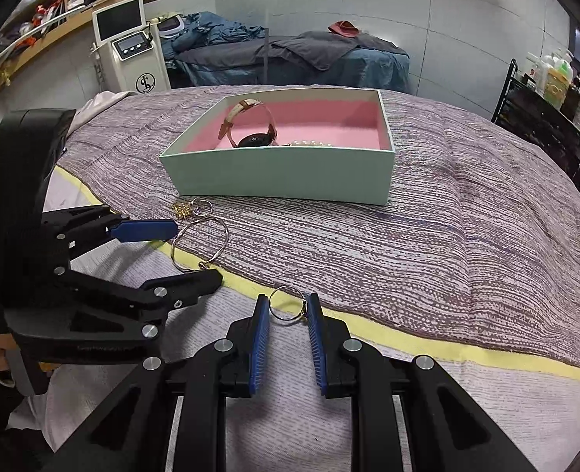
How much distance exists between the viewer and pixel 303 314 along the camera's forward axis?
0.420 ft

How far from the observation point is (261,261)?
157mm

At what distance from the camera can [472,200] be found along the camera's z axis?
0.545 feet

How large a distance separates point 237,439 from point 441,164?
10.67 inches

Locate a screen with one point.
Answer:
(128, 42)

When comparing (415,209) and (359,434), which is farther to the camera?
(415,209)

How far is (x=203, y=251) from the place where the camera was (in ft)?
0.56

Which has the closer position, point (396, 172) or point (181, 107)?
point (396, 172)

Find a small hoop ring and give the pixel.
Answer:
(282, 318)

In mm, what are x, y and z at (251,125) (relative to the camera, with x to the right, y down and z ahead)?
(-52, -149, 296)

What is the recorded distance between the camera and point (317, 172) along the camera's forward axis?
0.545 ft

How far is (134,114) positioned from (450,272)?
641mm

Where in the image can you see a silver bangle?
(175, 245)

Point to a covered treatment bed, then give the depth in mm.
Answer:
(290, 55), 681 mm

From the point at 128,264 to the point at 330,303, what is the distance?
0.546 ft

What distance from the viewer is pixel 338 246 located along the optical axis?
157 millimetres

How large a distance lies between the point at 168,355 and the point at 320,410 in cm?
9.2

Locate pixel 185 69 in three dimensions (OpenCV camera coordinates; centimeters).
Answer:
(-75.0, -120.1, 128.5)

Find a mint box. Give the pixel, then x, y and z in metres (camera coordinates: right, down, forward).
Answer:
(282, 175), at (-0.006, -0.046, 0.177)

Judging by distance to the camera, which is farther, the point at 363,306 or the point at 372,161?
the point at 372,161

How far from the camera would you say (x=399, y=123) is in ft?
0.84

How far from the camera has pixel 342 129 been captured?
260mm
